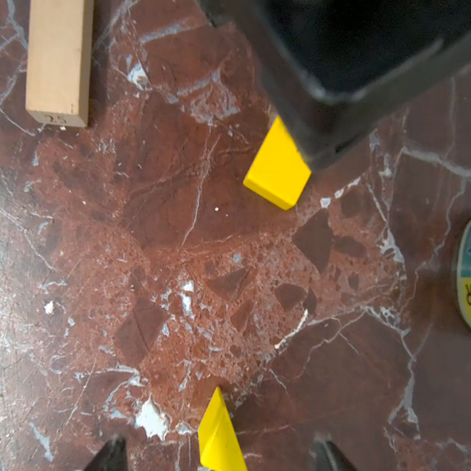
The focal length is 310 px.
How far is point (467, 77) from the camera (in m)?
0.184
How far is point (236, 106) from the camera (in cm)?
17.0
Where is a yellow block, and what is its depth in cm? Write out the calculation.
Location: (277, 176)
Edges: (258, 151), (308, 177)
Size in pixels = sqrt((308 - 258)**2 + (177 - 151)**2) = 56 px
True size ~ 2.9 cm
Distance = focal length * true size / size in pixels = 310 * 2.9 / 56 = 16.1 cm
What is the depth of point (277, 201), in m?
0.166
